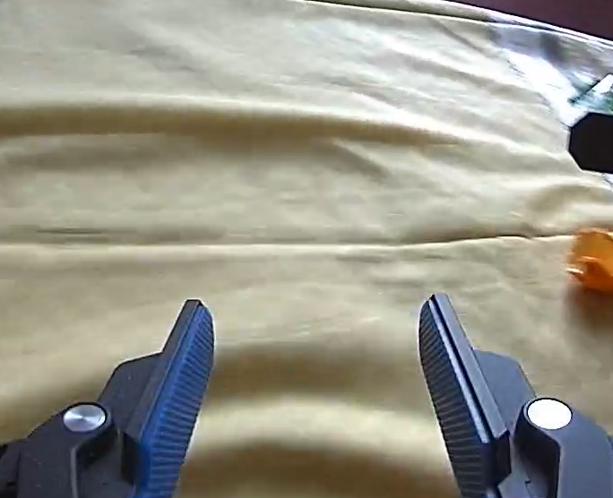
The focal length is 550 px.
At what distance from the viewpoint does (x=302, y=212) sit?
229 mm

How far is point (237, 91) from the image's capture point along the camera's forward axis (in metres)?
0.28

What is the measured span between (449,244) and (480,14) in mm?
285

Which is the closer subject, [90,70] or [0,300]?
[0,300]

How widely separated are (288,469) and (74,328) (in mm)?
78

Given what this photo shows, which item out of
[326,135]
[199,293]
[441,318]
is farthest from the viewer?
[326,135]

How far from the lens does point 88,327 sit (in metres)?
0.17

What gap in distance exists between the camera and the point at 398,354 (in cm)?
18.8

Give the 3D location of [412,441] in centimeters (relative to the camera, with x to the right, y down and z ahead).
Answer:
(3.2, 6.1, 16.3)

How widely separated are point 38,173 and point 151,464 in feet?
0.54

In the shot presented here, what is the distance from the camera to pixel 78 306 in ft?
0.56

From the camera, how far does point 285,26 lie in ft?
1.13

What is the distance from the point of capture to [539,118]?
1.119ft

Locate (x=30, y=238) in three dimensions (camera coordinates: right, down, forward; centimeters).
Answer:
(-10.0, -0.1, 18.3)

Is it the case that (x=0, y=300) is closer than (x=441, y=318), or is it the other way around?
(x=441, y=318)

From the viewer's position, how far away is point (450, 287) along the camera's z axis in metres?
0.22

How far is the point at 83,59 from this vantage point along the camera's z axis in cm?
26.7

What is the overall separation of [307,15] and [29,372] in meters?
0.31

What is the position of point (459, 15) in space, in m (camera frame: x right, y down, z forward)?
(0.129, -0.193, 0.420)

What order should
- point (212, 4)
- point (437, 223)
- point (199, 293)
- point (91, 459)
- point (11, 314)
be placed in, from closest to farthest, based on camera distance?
1. point (91, 459)
2. point (11, 314)
3. point (199, 293)
4. point (437, 223)
5. point (212, 4)

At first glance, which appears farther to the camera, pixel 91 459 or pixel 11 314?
pixel 11 314

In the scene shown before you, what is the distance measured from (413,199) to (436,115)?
8.6cm

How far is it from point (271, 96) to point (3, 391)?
0.20 m
